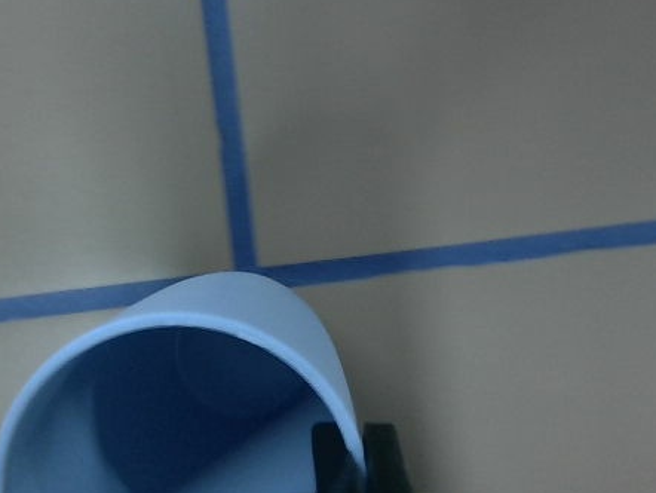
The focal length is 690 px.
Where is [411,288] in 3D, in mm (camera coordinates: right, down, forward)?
(36, 18, 297)

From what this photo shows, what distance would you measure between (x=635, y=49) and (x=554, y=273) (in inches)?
3.86

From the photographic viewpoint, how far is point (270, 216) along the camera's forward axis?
289 millimetres

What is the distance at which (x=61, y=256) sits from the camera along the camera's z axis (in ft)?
0.942

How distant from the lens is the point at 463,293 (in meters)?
0.298

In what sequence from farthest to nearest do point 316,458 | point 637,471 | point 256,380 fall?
point 637,471
point 256,380
point 316,458

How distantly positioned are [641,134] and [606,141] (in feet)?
0.049

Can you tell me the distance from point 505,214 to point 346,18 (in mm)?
105

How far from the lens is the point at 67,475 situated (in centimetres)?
17.5

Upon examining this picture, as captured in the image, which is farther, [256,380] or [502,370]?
[502,370]

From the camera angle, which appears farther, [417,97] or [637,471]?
[637,471]

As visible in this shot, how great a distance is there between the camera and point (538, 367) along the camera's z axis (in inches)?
12.06

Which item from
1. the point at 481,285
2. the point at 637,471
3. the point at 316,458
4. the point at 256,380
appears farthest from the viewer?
the point at 637,471

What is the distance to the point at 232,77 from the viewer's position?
27.9cm

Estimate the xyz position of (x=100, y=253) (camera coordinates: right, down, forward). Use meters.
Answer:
(-0.096, 0.003, 0.288)

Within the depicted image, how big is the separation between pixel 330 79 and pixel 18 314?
16.5cm

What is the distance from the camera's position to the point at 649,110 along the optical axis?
0.947ft

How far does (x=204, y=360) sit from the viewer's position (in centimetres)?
27.0

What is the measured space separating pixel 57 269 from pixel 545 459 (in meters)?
0.229

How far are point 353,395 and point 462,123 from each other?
125mm

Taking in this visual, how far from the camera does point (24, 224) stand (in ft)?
0.933

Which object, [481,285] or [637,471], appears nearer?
[481,285]

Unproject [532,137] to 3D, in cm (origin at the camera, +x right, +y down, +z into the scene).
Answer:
(8.5, -4.6, 28.9)
